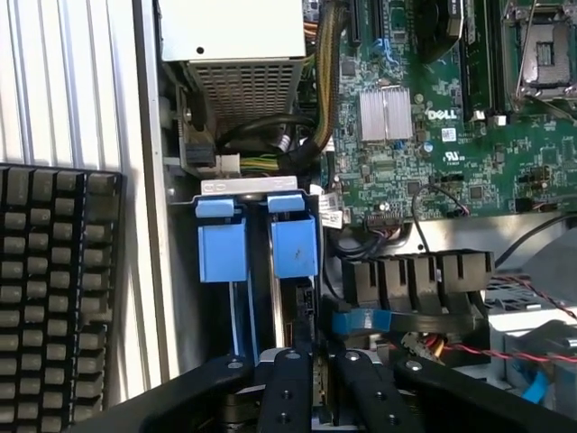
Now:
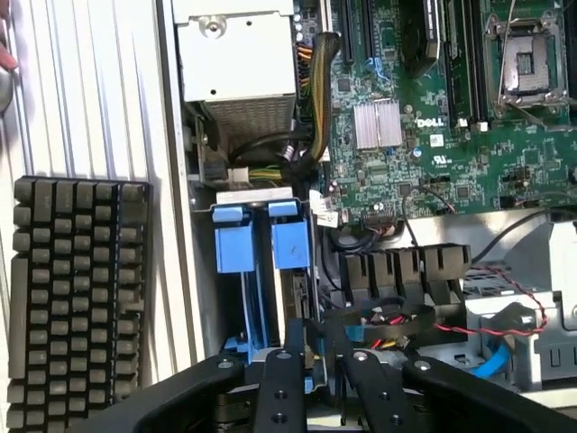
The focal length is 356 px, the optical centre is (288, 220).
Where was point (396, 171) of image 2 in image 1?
[404, 168]
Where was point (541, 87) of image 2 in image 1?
[561, 80]
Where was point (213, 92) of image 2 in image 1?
[200, 50]
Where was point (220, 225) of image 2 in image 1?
[205, 222]
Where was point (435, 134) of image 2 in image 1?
[447, 128]
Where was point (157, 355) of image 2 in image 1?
[127, 374]
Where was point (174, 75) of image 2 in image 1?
[149, 25]
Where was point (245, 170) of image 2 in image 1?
[236, 157]
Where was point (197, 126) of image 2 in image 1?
[179, 99]
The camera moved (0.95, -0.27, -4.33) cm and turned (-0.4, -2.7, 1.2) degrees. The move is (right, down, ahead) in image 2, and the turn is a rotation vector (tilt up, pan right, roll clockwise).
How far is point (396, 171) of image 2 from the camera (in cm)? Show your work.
Same point in image 1: (404, 168)
Lens distortion: small
With the camera's turn undone = (404, 168) rotated by (0.4, 2.7, -1.2) degrees = (422, 162)
Shift in x = 422 - 396 = 26 px
Pixels from centre = 422 - 288 = 134 px
Depth = (focal length × move right - pixels from centre × move ahead) / shift = (356 × 0.95 - 134 × (-4.33)) / 26 = (338.2 - (-580.22)) / 26 = 918.42 / 26 = 35.3 cm
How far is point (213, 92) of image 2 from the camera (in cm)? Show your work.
Same point in image 1: (200, 50)
Lens distortion: small
With the camera's turn undone = (200, 50) rotated by (0.4, 2.7, -1.2) degrees = (214, 50)
Shift in y = 50 - 92 = -42 px
Pixels from centre = 50 - 220 = -170 px
Depth = (focal length × move down - pixels from centre × move ahead) / shift = (356 × (-0.27) - (-170) × (-4.33)) / (-42) = (-96.12 - 736.1) / (-42) = -832.22 / (-42) = 19.8 cm
